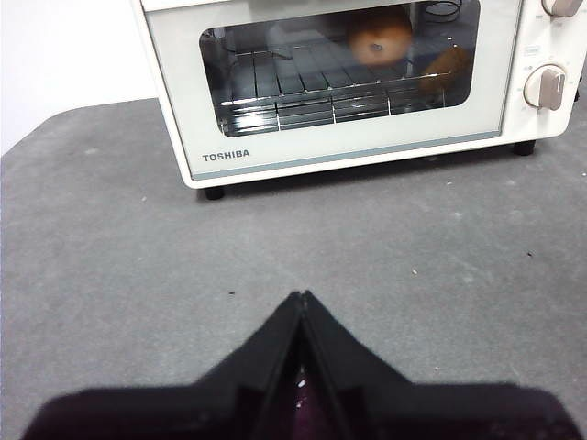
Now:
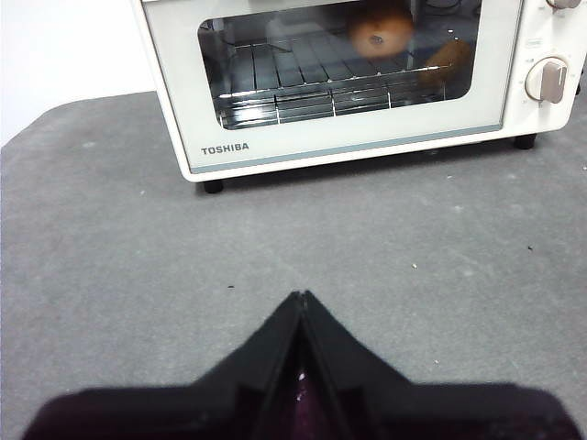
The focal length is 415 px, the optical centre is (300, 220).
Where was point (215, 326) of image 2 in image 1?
[216, 333]
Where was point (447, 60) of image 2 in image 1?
[446, 68]
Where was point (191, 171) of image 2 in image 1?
[192, 178]
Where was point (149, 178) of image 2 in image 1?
[151, 184]
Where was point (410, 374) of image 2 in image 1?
[411, 377]
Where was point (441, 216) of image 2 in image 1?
[441, 222]
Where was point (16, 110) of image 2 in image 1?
[18, 117]
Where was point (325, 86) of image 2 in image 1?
[325, 93]
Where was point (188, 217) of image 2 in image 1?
[189, 224]
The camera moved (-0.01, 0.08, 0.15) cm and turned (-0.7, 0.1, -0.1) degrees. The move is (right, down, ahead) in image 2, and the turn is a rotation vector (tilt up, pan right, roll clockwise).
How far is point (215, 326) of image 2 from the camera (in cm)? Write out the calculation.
In image 1: (216, 333)
Lens distortion: small
Corrected for the turn = (216, 333) rotated by (0.7, -0.1, 0.1) degrees = (215, 327)
Shift in y = 327 − 326 = 1 px, too small to triangulate
Estimated depth ≈ 27.7 cm
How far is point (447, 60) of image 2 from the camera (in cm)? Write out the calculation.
In image 1: (446, 68)
Lens distortion: small
Corrected for the turn = (446, 68) rotated by (0.7, -0.1, 0.1) degrees = (446, 63)
Shift in y = 63 − 60 = 3 px, too small to triangulate
Estimated depth ≈ 35.2 cm
